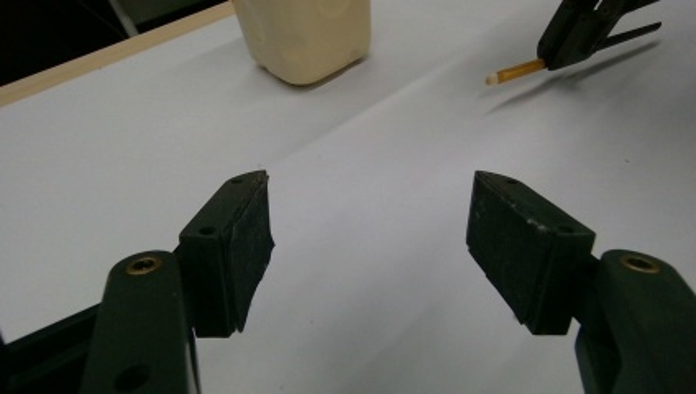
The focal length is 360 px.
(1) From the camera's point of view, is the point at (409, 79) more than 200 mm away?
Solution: Yes
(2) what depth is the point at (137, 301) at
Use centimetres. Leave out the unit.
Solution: 6.1
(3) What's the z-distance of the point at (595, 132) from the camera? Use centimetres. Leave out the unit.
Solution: 21.0
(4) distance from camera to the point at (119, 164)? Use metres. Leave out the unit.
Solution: 0.236
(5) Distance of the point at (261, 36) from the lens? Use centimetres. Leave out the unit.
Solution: 25.2
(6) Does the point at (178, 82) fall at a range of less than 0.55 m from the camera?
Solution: Yes
